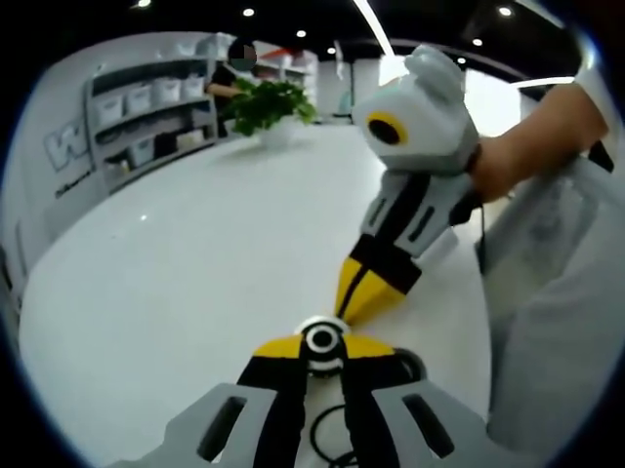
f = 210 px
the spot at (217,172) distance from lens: 21 inches.
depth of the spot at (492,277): 7 inches.
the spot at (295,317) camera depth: 6 inches.
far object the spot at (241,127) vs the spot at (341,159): The spot at (241,127).
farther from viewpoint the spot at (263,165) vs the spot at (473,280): The spot at (263,165).
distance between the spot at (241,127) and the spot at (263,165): 11 inches.
